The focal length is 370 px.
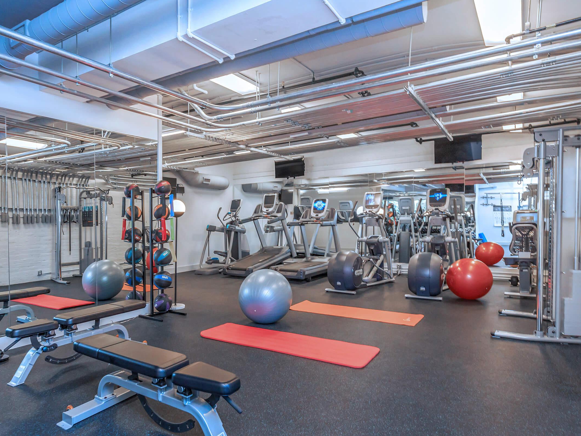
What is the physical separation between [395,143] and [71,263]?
22.0ft

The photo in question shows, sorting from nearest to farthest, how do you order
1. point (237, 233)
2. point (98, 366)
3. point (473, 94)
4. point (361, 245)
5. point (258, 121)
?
point (98, 366)
point (473, 94)
point (258, 121)
point (361, 245)
point (237, 233)

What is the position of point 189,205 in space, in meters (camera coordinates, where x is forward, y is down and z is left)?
(9.67, -0.34, 2.64)

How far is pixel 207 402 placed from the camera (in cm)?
208

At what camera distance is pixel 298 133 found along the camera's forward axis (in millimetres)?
6800

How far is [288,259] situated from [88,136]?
17.8ft

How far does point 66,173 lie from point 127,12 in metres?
2.15

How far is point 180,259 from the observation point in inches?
365

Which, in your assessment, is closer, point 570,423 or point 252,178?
point 570,423

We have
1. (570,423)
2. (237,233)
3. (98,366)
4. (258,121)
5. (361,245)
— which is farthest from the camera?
(237,233)

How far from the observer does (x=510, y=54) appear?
3846mm

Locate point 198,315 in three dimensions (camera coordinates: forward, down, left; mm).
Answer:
(4915, 1303, 1220)

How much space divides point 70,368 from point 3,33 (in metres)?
2.70

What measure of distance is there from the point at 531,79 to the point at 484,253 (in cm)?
382

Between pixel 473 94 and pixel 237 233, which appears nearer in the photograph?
pixel 473 94

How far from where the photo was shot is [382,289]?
6647mm

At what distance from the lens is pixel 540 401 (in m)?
2.60

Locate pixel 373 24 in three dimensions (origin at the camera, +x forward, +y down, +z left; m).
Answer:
(3.13, -1.63, -0.69)

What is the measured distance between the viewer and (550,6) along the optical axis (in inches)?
151

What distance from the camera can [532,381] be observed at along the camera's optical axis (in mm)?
2912

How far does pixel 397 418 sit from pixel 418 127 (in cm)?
546

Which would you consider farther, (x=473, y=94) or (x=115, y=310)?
(x=473, y=94)

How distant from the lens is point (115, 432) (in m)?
2.24
